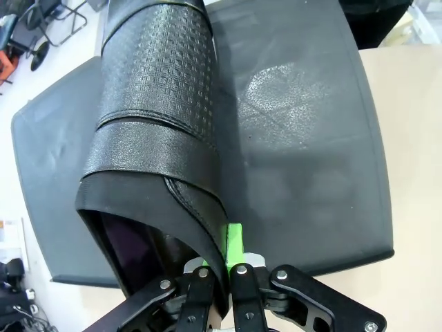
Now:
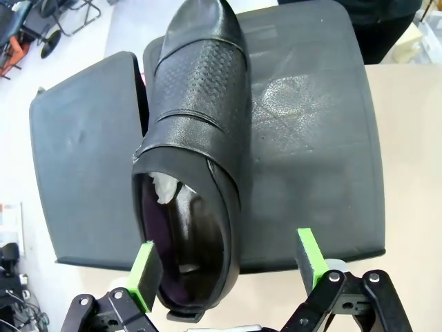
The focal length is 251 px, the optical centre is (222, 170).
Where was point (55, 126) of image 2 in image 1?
[36, 141]
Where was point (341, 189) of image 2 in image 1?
[341, 188]
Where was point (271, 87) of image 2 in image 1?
[254, 80]
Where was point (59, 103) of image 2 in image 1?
[38, 117]
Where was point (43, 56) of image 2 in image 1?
[32, 68]
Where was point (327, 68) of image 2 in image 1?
[315, 53]
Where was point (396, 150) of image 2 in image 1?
[398, 139]
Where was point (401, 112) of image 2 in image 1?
[400, 97]
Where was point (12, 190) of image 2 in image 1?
[12, 205]
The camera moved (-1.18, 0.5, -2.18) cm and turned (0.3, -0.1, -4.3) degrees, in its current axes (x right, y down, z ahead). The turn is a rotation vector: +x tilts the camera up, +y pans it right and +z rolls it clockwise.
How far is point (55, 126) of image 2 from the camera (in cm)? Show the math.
Match in image 1: (36, 141)
Lens distortion: too large to triangulate
Depth ≈ 28.6 cm
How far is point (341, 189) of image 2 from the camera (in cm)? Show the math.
Match in image 1: (341, 188)
Lens distortion: too large to triangulate
Depth ≈ 20.7 cm
